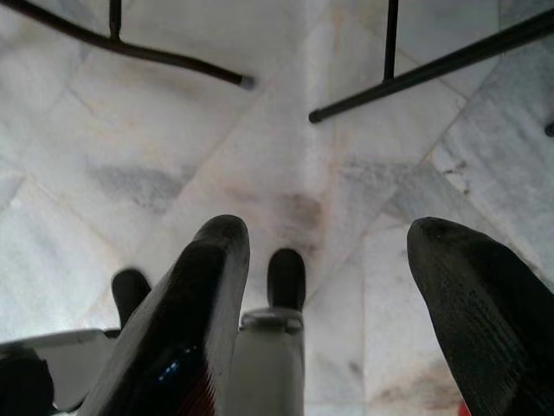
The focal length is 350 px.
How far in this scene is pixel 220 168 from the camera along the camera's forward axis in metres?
0.673

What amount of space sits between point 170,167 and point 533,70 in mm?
708

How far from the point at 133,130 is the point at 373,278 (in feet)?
1.792

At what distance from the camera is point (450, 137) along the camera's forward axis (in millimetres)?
648

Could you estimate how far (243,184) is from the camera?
2.194ft

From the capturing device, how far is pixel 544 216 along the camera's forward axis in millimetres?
638

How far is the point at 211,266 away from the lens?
0.067 meters

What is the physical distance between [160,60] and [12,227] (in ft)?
1.529

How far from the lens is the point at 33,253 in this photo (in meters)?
0.698

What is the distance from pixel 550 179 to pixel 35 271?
1011mm

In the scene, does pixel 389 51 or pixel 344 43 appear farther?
pixel 344 43

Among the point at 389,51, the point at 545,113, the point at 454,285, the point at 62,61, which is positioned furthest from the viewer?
the point at 62,61

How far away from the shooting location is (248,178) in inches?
26.32

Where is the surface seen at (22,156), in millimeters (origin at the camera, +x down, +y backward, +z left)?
(-102, -706, 525)

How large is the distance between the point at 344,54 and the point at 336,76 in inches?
1.84

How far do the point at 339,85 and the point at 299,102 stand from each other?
0.084m

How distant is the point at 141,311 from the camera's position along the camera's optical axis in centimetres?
6.1

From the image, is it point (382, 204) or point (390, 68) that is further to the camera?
point (382, 204)

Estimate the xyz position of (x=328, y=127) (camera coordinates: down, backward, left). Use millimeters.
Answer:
(-148, -661, -95)

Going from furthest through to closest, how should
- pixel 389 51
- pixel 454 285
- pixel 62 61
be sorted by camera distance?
1. pixel 62 61
2. pixel 389 51
3. pixel 454 285

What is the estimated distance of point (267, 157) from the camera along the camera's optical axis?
66.7 cm

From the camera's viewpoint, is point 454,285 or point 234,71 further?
point 234,71

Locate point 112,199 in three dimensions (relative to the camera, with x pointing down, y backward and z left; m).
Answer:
(-0.012, -0.687, 0.328)
